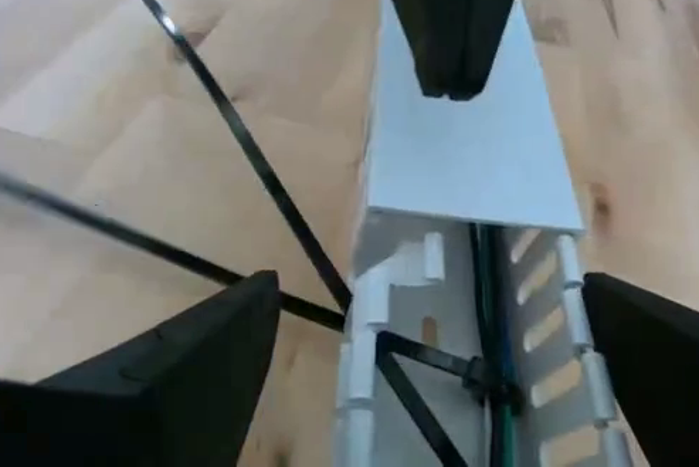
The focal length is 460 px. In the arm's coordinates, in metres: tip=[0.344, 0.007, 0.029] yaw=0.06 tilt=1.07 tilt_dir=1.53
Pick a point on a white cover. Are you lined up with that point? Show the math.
White cover: pixel (468, 155)
Spot straight below the gripper: (412, 344)
Error right in the picture ≈ 0.005 m
Error up in the picture ≈ 0.028 m
Picture right, in the arm's axes = (cos(yaw), sin(yaw)) = (cos(0.06), sin(0.06)) = (0.998, 0.060)
Picture up, in the arm's axes = (-sin(yaw), cos(yaw)) = (-0.060, 0.998)
Move = error right × picture right + error up × picture up = 0.005 × (0.998, 0.060) + 0.028 × (-0.060, 0.998) = (0.003, 0.028) m
Goal = tip + move = (0.344, 0.007) + (0.003, 0.028) = (0.347, 0.035) m
Distance to move = √(0.003² + 0.028²) = 0.028 m
Lined up (within 0.02 m)? 0.028 ≥ 0.02, so no
